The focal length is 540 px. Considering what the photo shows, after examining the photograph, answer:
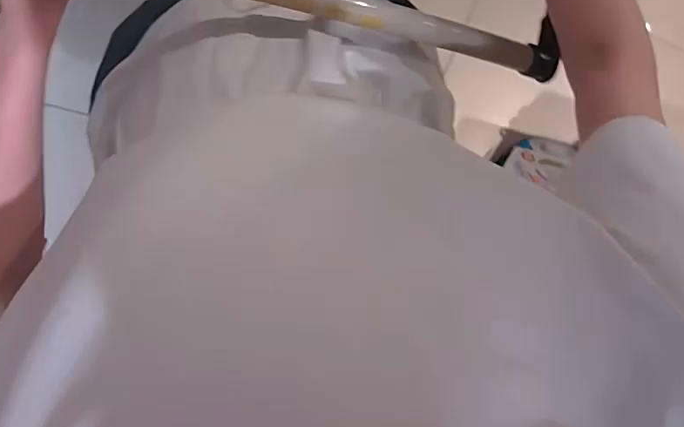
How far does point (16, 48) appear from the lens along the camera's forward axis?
357mm

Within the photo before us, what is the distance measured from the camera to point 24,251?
0.394 metres

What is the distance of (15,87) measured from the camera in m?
0.362

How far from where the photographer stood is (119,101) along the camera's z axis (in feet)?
1.570

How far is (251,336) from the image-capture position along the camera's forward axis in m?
0.232

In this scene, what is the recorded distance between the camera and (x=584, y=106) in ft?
1.181

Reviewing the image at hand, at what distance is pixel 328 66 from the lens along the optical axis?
418mm
